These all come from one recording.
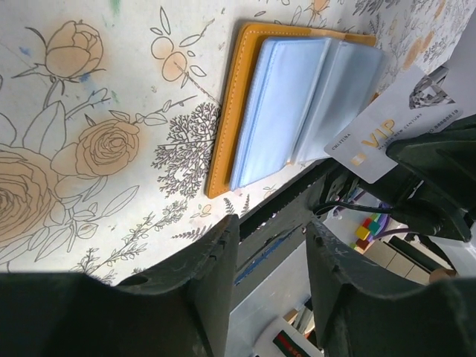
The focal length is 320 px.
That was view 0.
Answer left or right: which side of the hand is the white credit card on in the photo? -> right
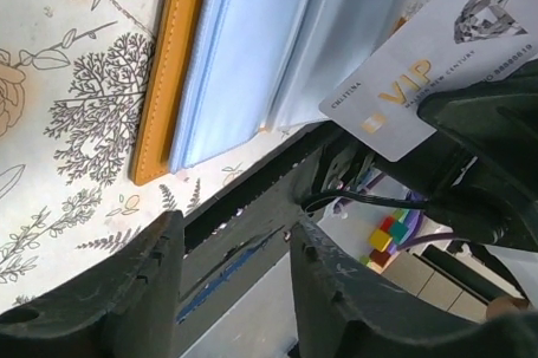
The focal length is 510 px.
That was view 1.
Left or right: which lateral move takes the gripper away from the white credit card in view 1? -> left
